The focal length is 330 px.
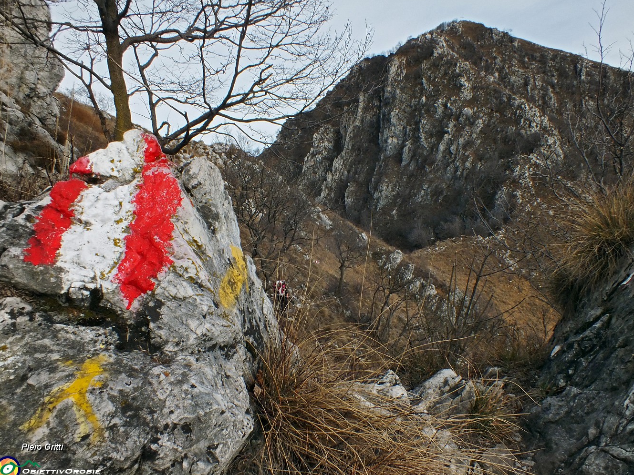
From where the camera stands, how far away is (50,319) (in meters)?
1.25

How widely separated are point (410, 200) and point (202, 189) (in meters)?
39.6

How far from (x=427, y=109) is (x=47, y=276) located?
44.8 meters

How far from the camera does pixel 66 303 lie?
131 centimetres

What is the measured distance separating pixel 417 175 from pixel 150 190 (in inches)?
1627

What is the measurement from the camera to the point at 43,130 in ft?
13.7

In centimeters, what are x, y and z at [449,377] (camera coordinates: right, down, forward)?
(114, 120, 285)

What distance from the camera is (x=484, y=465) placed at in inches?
78.6

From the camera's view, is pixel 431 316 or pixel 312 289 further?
pixel 431 316

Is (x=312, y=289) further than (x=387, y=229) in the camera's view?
No

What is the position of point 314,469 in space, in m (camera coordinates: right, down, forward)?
(-0.01, 1.04, 1.48)

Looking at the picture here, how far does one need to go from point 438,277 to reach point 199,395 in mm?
18375

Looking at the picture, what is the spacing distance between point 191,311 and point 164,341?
17cm

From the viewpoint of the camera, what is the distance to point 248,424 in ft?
4.57

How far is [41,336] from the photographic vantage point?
3.92ft

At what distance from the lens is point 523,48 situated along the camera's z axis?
140 feet

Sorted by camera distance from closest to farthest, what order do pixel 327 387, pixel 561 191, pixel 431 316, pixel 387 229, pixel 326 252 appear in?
pixel 327 387 < pixel 431 316 < pixel 561 191 < pixel 326 252 < pixel 387 229

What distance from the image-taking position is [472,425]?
2.30 m

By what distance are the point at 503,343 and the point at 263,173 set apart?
27.6 feet

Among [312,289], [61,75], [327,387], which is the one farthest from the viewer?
[61,75]

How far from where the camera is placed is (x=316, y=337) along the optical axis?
2.01m

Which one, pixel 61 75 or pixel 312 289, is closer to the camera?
pixel 312 289

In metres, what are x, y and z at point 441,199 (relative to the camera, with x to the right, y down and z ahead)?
(14.43, -4.35, 38.56)
